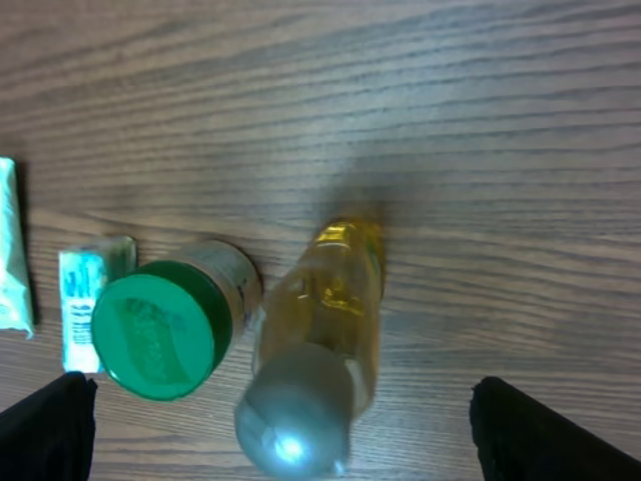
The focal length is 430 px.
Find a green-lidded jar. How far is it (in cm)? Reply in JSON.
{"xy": [174, 311], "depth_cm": 20.1}
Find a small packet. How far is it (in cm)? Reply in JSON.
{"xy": [94, 262], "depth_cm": 24.7}
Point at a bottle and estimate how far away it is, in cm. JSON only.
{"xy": [311, 389], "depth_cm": 11.1}
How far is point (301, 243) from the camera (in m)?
0.268
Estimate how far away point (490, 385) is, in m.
0.089
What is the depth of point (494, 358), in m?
0.257
